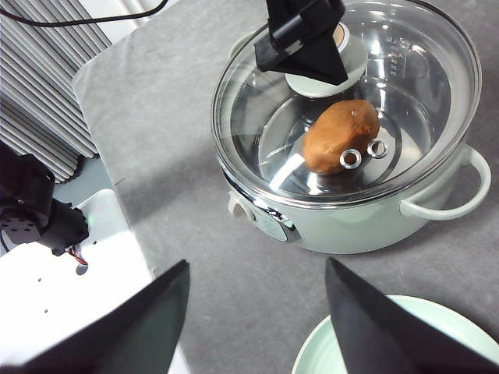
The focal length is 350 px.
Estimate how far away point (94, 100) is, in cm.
65.5
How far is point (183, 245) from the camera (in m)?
0.460
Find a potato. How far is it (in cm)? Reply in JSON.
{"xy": [348, 124], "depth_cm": 34.8}
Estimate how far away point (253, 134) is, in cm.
42.5
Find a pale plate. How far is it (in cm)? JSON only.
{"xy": [320, 356], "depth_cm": 34.6}
